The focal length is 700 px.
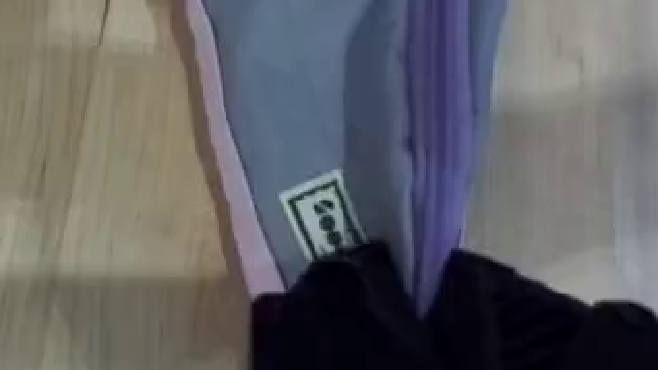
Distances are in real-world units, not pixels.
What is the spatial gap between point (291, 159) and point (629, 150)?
0.658 ft

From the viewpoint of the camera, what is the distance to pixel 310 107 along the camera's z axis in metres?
0.202

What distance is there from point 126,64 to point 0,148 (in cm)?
5.7

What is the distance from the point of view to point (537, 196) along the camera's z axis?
315mm

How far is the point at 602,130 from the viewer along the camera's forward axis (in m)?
0.336

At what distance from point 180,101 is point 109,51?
33 millimetres

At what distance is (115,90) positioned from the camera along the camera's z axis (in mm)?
259

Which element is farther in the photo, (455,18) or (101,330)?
(101,330)

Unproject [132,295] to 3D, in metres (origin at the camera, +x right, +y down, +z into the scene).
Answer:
(-0.070, 0.039, 0.243)

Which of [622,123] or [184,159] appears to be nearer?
[184,159]

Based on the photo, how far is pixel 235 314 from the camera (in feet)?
0.836

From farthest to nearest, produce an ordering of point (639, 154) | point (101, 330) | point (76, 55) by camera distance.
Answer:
point (639, 154) > point (76, 55) > point (101, 330)

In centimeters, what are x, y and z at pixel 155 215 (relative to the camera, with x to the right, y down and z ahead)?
(-6.4, 1.1, 25.3)

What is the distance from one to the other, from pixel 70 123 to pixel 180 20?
6.1 centimetres

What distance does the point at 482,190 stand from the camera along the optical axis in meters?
0.307

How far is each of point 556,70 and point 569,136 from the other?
3.1 cm

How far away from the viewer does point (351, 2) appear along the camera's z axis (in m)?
0.205

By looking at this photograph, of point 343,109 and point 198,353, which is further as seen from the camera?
point 198,353

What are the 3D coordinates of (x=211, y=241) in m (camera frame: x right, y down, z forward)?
(-0.044, 0.021, 0.258)

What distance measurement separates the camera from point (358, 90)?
7.92 inches

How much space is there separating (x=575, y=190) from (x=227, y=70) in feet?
0.597

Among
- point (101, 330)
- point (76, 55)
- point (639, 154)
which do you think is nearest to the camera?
point (101, 330)

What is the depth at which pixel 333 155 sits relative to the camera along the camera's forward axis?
0.199 metres
